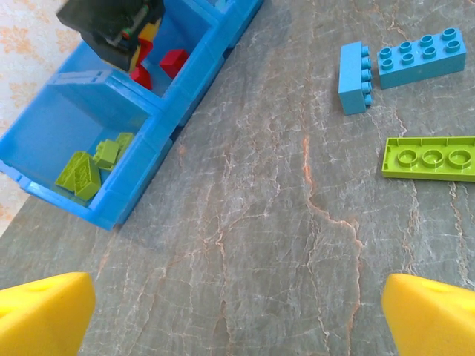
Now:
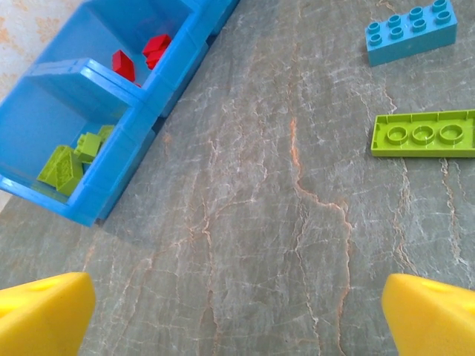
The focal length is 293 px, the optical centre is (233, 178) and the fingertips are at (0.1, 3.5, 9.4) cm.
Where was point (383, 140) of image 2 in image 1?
[394, 162]
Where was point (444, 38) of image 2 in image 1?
[453, 66]
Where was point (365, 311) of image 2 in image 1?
[375, 327]
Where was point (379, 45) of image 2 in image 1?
[391, 70]
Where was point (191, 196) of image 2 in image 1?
[205, 208]
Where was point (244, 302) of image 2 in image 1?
[256, 313]
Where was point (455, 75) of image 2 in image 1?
[464, 101]
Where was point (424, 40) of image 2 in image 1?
[434, 66]
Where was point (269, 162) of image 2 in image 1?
[281, 178]
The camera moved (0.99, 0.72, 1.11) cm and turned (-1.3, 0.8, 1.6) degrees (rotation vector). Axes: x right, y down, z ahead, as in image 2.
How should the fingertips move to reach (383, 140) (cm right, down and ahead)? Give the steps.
Match in image 1: (394, 162)
Lens distortion: small
With the camera's turn undone = (394, 162) rotated by (1.3, -0.8, -1.6) degrees = (388, 151)
Disparity in y = 151 − 140 = 11 px
Pixels from centre = 151 − 178 = -27 px
Depth = (focal length × move down − pixels from centre × move ahead) ÷ disparity = (293 × 0.72 − (-27) × 1.11) ÷ 11 = (210.96 − (-29.97)) ÷ 11 = 240.93 ÷ 11 = 21.9 cm
Right of the camera = (x − centre x) × depth ÷ focal length = (383 − 233) × 21.9 ÷ 293 = 11.2 cm
Down from the camera = (y − centre y) × depth ÷ focal length = (140 − 178) × 21.9 ÷ 293 = -2.8 cm
Offset = (right, down, depth) − fingertips = (11.2, -2.8, 21.9) − (0.1, 3.5, 9.4) = (11.1, -6.3, 12.5) cm
Between the fingers? no
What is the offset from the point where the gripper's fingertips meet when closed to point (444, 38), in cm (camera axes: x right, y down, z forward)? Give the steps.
Match in image 1: (453, 66)
Lens distortion: small
With the camera's turn undone = (453, 66) rotated by (1.3, -0.8, -1.6) degrees = (445, 53)
Disparity in y = 53 − 38 = 15 px
Pixels from centre = 53 − 178 = -125 px
Depth = (focal length × move down − pixels from centre × move ahead) ÷ disparity = (293 × 0.72 − (-125) × 1.11) ÷ 15 = (210.96 − (-138.75)) ÷ 15 = 349.71 ÷ 15 = 23.3 cm
Right of the camera ≈ 16.9 cm
Down from the camera ≈ -11.3 cm
Offset = (right, down, depth) − fingertips = (16.9, -11.3, 23.3) − (0.1, 3.5, 9.4) = (16.8, -14.8, 13.9) cm
Between the fingers? no
